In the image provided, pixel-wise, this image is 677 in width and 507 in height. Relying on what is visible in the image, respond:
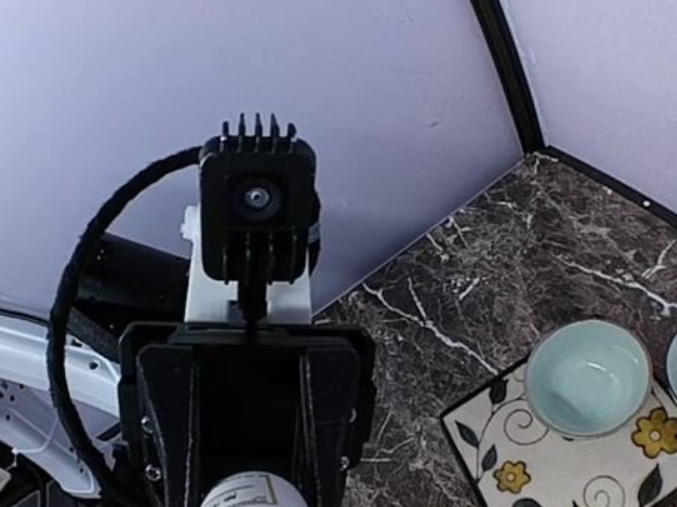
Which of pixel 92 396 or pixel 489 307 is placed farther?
pixel 489 307

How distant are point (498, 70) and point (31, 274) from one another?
72.6 cm

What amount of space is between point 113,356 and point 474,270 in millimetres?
489

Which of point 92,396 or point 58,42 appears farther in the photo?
point 58,42

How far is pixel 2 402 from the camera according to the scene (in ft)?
1.19

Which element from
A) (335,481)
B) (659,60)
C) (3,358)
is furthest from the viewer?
(659,60)

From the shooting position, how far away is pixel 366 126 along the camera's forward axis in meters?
0.68

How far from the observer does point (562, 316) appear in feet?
1.78

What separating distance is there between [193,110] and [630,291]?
0.55 meters

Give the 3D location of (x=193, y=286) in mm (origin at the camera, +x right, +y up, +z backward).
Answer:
(-58, -13, -195)

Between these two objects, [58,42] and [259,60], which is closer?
[58,42]

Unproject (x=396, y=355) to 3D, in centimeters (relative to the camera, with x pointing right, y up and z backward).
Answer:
(7.2, -12.4, -61.4)

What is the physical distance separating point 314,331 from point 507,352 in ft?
1.33

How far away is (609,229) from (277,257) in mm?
558

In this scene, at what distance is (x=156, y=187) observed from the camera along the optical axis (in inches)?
23.52

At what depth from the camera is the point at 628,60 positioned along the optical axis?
0.50 metres

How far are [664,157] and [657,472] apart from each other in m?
0.37

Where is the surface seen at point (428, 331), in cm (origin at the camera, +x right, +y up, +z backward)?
(11.2, -9.4, -61.6)

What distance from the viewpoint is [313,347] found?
0.18m

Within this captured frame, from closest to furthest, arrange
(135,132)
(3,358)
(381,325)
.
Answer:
(3,358) < (135,132) < (381,325)

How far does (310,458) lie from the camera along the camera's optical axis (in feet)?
0.47

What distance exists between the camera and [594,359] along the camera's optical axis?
0.44 metres

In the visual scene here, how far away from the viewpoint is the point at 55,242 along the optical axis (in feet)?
1.86
